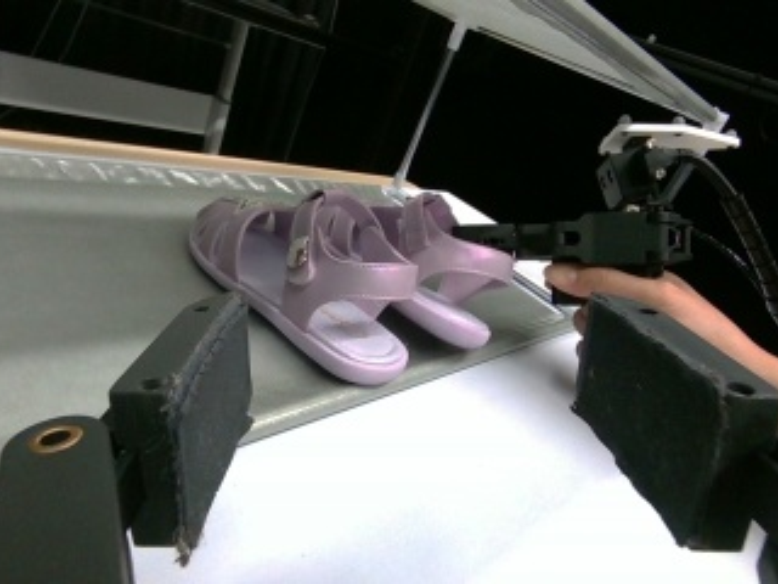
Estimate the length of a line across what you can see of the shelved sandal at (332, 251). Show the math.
Actual size ≈ 8.4 cm
Edges: (273, 324), (367, 209)
Size in the image = √((367 - 273)² + (324 - 209)²) = 149 px
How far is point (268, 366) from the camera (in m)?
0.261
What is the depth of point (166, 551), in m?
0.169
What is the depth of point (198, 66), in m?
1.936
